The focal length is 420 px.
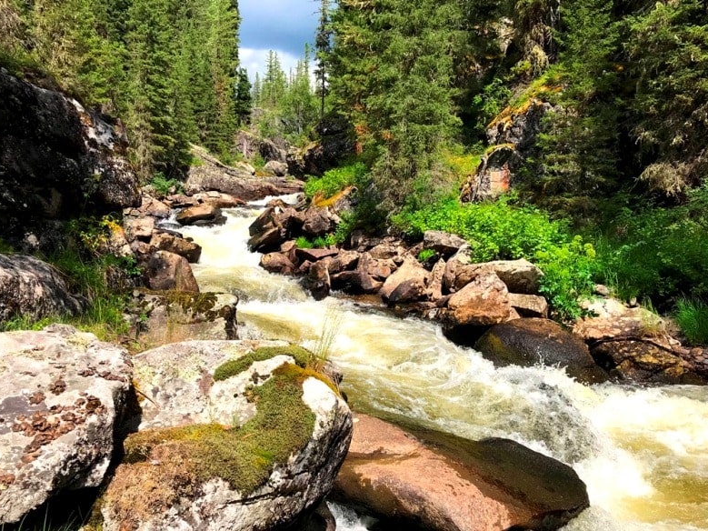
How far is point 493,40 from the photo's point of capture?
2344 cm

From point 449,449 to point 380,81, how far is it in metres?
15.5

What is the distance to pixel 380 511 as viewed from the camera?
429cm

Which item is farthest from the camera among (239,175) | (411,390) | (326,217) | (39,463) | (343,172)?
(239,175)

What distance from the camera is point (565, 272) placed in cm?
1037

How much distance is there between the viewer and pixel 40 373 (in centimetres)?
272

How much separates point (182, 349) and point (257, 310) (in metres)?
8.22

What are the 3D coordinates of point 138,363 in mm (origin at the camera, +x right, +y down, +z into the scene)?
(-1907, 864, 3677)

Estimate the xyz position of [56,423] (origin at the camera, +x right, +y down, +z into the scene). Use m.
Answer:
(-1.78, 0.94, 2.48)

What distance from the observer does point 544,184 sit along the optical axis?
47.3 feet

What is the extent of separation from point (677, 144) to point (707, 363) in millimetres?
6552

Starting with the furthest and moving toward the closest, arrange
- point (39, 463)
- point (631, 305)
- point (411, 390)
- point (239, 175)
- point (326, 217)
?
point (239, 175) → point (326, 217) → point (631, 305) → point (411, 390) → point (39, 463)

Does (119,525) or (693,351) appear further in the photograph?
(693,351)

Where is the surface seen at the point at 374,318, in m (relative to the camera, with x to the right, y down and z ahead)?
(0.57, 1.47, 11.54)

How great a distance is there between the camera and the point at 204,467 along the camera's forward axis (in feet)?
9.33

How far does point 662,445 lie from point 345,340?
614 cm

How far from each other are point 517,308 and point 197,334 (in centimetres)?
726

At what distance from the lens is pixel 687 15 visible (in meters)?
11.2

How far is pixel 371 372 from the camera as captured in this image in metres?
8.35

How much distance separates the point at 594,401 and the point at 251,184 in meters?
33.6

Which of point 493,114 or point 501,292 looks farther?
point 493,114

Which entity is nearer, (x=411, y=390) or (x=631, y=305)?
(x=411, y=390)

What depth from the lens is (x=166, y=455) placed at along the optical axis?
2855 mm
